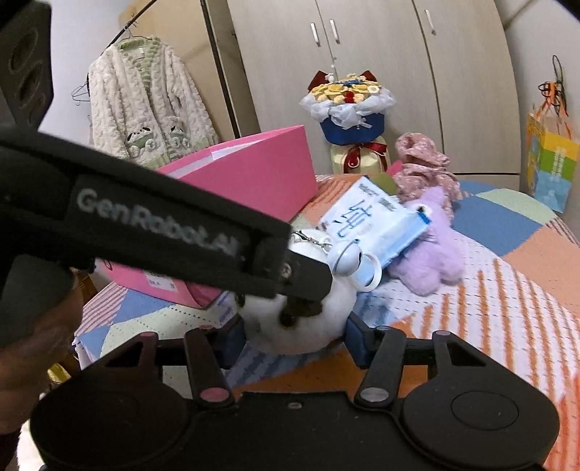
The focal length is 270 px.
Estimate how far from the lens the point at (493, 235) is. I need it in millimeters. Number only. 224
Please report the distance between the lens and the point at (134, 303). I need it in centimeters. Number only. 25.9
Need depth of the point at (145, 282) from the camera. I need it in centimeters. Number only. 24.1
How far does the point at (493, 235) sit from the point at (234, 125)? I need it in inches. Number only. 32.3
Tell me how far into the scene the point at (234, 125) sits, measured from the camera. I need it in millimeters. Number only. 808
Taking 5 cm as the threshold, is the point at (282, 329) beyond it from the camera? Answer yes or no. yes
